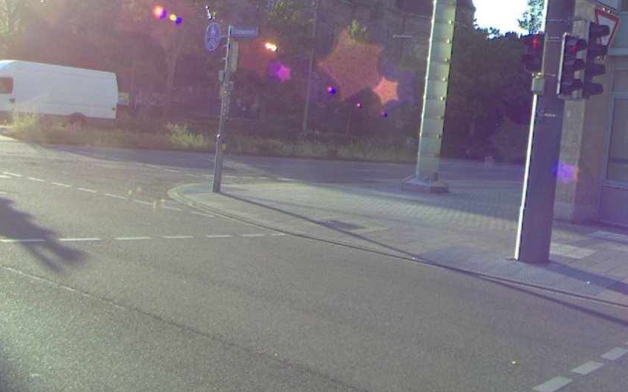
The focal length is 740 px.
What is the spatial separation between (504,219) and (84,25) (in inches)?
2112

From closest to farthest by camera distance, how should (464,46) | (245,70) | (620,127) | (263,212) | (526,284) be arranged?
(526,284) → (263,212) → (620,127) → (245,70) → (464,46)

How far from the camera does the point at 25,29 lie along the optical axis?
7369cm

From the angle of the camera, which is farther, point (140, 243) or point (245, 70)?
point (245, 70)

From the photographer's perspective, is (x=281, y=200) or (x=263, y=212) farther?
(x=281, y=200)

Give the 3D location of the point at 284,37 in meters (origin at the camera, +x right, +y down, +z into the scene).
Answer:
(-1.92, -10.42, 50.89)

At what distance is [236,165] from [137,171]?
261 inches

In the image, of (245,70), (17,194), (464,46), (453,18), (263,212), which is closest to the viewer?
(17,194)

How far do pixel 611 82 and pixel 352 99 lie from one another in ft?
152

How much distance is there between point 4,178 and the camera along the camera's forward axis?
1480 centimetres

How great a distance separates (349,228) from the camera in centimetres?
1257

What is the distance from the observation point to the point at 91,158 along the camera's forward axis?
21591mm

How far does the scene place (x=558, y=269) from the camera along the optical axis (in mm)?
10059

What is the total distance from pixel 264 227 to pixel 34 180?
5283mm

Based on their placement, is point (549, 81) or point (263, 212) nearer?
point (549, 81)

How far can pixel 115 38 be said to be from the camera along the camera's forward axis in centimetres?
5930

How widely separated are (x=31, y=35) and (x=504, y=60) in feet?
148

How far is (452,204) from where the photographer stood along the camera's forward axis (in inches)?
688

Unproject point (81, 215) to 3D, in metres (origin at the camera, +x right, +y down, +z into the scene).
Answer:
(-3.20, 0.24, 11.18)

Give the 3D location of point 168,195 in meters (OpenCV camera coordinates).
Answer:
(-2.87, -0.03, 15.74)

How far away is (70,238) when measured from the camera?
29.9 ft

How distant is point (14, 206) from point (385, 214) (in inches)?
254

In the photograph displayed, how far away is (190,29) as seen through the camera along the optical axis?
48804 millimetres
